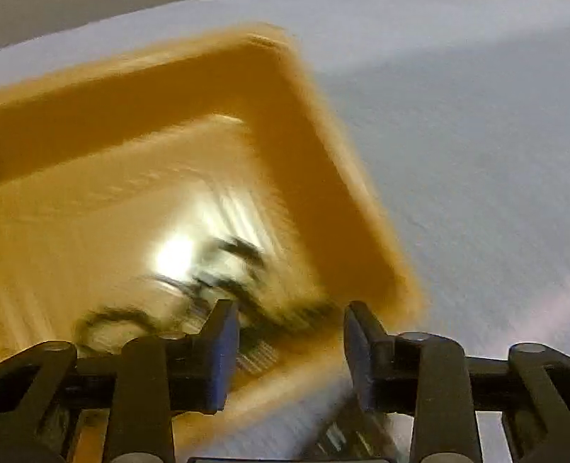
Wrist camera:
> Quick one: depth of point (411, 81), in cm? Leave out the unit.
57.0
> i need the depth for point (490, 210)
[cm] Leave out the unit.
44.9
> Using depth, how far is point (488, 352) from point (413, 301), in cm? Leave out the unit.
8.7
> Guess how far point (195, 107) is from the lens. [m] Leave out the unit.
0.363
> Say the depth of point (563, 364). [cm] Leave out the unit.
8.2
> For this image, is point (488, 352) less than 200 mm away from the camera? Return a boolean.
false
